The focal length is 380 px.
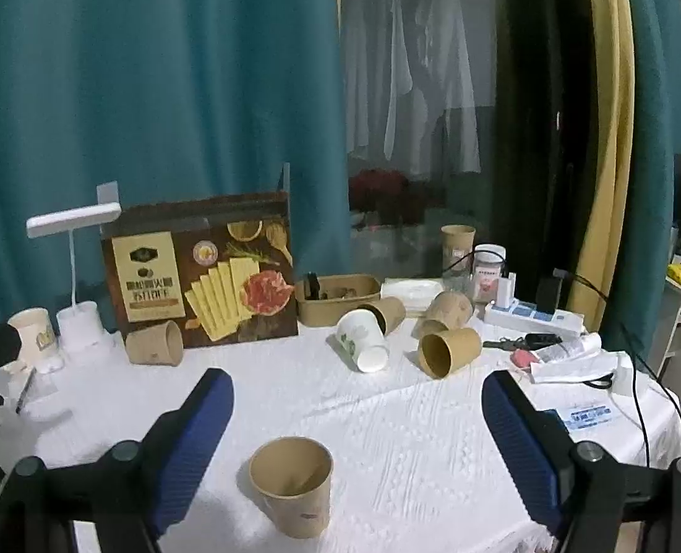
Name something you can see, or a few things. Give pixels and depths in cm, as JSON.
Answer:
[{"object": "white printed cup", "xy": [362, 342], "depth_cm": 56.6}, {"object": "cracker box", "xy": [201, 277], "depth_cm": 61.7}]

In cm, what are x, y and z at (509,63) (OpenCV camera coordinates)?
(61.0, -77.8, 113.0)

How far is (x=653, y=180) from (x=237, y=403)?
1.141 metres

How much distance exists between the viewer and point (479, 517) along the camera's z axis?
0.311 metres

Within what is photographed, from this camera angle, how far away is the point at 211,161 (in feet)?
2.264

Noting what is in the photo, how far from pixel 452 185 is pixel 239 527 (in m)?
1.501

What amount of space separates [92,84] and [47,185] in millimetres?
214

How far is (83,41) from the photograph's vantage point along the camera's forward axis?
0.494 m

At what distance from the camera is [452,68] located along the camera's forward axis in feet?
4.563

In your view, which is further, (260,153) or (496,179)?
(496,179)

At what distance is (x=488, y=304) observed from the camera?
0.707 metres

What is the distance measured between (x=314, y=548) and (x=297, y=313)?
48.5 centimetres

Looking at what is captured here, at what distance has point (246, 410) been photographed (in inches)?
19.52

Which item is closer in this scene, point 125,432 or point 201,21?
point 125,432

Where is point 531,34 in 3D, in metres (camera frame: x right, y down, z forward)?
(0.649, -0.832, 0.987)

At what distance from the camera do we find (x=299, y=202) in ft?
2.372

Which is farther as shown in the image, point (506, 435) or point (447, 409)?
point (447, 409)

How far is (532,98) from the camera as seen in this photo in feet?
3.539
